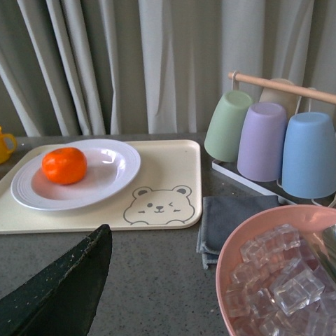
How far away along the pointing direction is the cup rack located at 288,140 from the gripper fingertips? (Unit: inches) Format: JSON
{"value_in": 10.9}
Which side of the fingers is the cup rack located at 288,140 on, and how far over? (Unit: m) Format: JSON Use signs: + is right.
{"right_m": 0.106}
